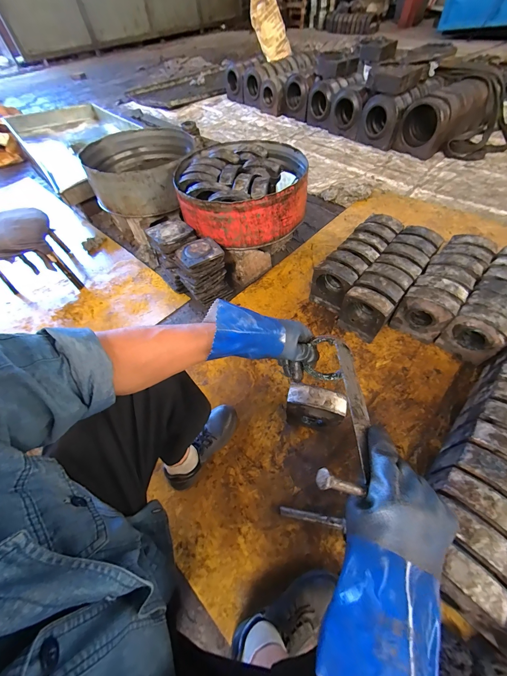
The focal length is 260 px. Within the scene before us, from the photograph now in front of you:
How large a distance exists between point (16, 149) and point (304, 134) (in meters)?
2.176

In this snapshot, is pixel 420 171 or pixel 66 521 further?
pixel 420 171

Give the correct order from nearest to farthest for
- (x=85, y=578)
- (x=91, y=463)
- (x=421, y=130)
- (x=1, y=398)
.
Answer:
(x=85, y=578)
(x=1, y=398)
(x=91, y=463)
(x=421, y=130)

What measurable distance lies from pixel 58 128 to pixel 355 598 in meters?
2.848

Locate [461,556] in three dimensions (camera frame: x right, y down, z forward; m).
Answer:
(0.405, 0.426, 0.503)

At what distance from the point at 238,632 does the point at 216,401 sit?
554mm

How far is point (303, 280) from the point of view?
4.043 feet

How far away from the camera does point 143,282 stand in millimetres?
1288

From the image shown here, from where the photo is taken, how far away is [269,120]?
2.261 m

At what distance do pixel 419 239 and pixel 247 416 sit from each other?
96.7 centimetres

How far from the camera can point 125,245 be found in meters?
1.463

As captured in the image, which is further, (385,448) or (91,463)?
(91,463)

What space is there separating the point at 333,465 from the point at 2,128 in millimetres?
2933

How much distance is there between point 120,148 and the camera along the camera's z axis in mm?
1379

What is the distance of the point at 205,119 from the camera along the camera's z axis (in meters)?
2.266

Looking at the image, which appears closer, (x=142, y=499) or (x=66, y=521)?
(x=66, y=521)

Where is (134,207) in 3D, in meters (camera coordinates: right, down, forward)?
(-0.556, -0.610, 1.207)

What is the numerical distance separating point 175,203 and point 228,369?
0.855m

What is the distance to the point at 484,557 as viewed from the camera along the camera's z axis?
19.81 inches

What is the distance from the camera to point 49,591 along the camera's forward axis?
0.607 ft

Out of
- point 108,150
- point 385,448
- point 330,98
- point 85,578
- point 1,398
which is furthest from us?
point 330,98

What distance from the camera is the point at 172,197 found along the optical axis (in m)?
1.215

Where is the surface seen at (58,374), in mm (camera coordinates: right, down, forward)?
(-229, 42, 304)
